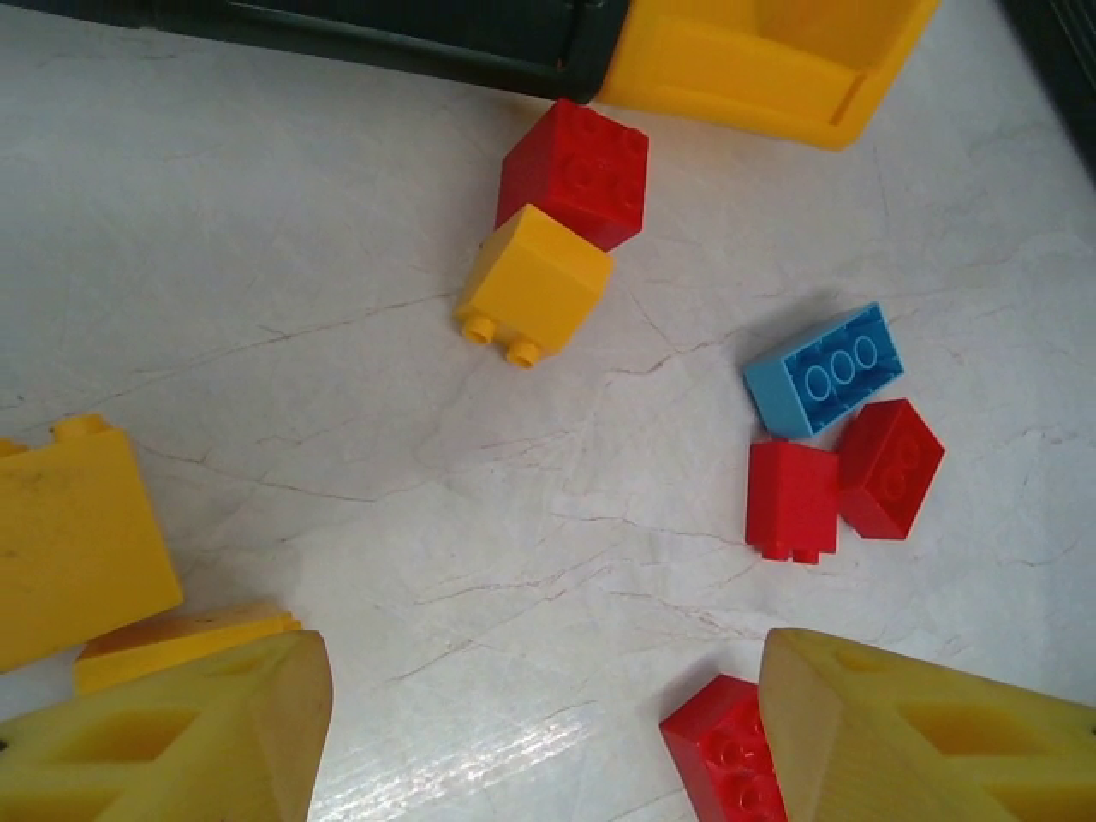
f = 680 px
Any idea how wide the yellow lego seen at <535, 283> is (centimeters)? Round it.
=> Approx. 4 cm.
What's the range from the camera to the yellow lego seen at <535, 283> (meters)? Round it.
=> Approx. 0.19 m.
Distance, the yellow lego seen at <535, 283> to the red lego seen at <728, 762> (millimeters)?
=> Approx. 159 mm.
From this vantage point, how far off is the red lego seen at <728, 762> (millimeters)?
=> Approx. 208 mm.
